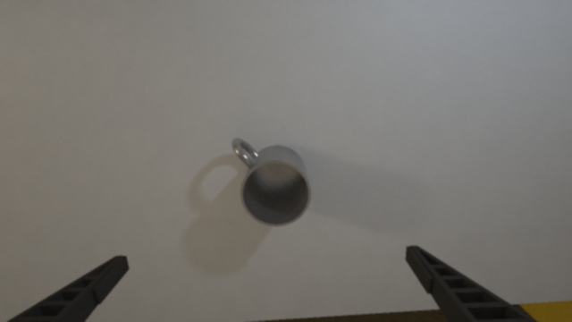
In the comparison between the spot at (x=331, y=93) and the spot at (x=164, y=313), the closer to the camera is the spot at (x=331, y=93).
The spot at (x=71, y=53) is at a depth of 14.3 inches.
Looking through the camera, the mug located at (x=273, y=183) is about 16.0 inches away.
